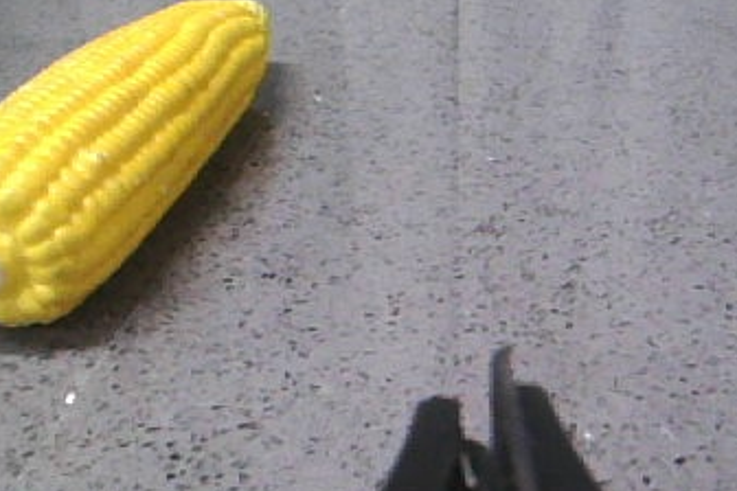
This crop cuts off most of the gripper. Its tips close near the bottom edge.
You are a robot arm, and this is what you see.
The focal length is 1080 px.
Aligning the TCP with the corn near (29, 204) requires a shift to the left.
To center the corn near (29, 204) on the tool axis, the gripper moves 10.2 cm to the left and 2.0 cm down.
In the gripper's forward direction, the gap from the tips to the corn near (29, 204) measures 12.9 cm.
